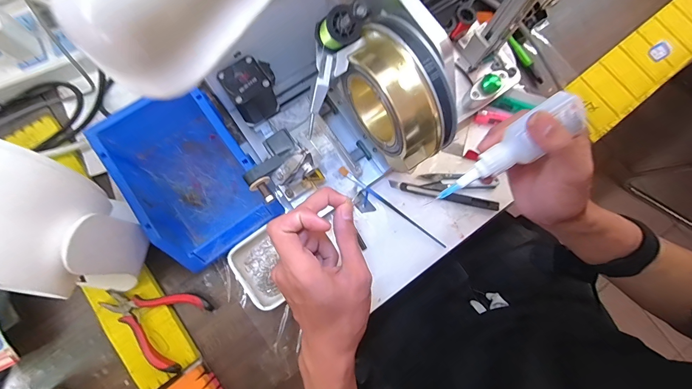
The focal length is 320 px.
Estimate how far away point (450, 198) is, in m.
0.41
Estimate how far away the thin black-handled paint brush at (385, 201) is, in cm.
40.2
